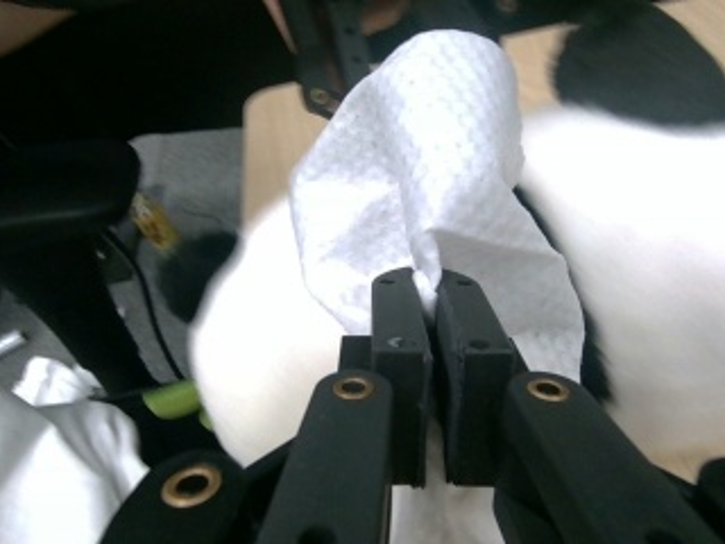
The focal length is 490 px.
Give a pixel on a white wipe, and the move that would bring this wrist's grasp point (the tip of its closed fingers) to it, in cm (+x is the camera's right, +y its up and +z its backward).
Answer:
(433, 168), offset (0.3, 2.6, 1.8)

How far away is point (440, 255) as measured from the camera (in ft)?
0.325

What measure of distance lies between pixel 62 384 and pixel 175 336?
23.9 cm

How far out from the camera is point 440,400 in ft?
0.273

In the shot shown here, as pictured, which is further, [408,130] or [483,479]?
[408,130]

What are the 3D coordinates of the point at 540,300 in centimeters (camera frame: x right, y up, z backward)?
(3.9, -0.6, -10.8)

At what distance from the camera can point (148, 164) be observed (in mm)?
1514

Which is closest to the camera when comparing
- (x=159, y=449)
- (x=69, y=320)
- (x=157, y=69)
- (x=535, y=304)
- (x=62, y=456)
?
(x=535, y=304)

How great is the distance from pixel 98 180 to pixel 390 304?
0.335 m

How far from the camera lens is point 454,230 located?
0.095m

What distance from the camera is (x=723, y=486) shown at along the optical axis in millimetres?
52

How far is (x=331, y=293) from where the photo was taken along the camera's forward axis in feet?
0.354

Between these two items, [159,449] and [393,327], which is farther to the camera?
[159,449]

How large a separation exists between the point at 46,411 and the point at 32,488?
7.5cm

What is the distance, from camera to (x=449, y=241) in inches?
3.81

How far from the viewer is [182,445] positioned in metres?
0.373

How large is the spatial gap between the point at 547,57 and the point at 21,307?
4.391 ft

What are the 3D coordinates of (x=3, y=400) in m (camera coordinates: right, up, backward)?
(-0.244, -0.087, -0.337)
